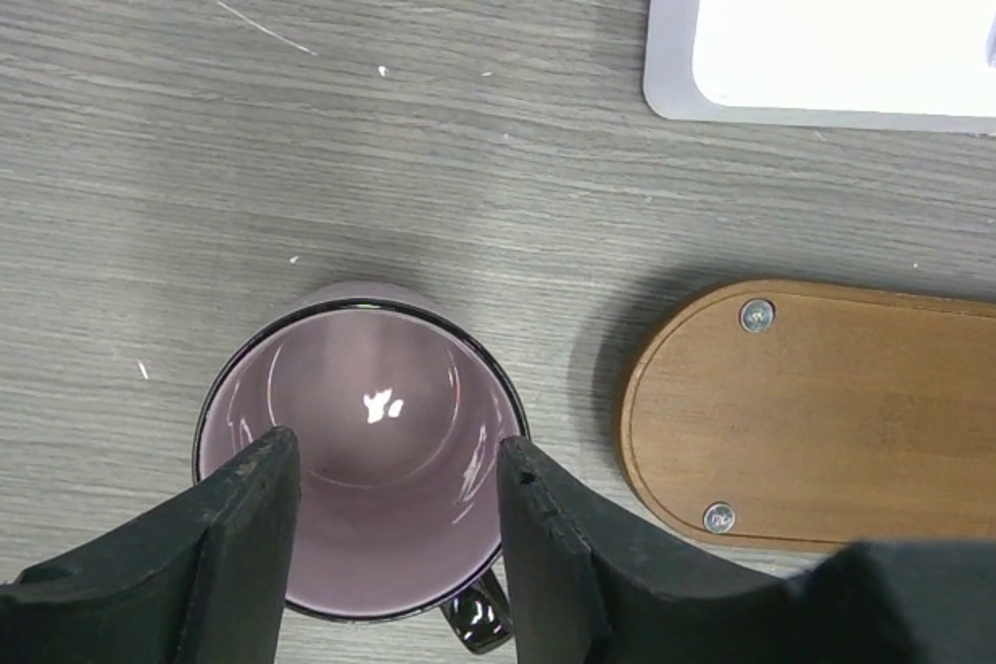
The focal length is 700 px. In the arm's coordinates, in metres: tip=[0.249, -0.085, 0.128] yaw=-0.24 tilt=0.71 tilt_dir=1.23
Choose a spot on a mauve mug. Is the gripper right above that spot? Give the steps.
Mauve mug: pixel (363, 371)
Spot straight below the gripper: (376, 375)
Gap right in the picture ~ -0.004 m
Gap up in the picture ~ 0.001 m
Picture right, in the arm's axes = (cos(yaw), sin(yaw)) = (cos(-0.24), sin(-0.24)) = (0.971, -0.238)
Picture up, in the arm's axes = (-sin(yaw), cos(yaw)) = (0.238, 0.971)
Move = gap right * picture right + gap up * picture up = -0.004 * (0.971, -0.238) + 0.001 * (0.238, 0.971) = (-0.004, 0.002) m
Goal = tip + move = (0.249, -0.085) + (-0.004, 0.002) = (0.245, -0.083) m
Length of the move = sqrt((-0.004)**2 + 0.002**2) = 0.004 m
Lined up (within 0.02 m)? 0.004 < 0.02, so yes
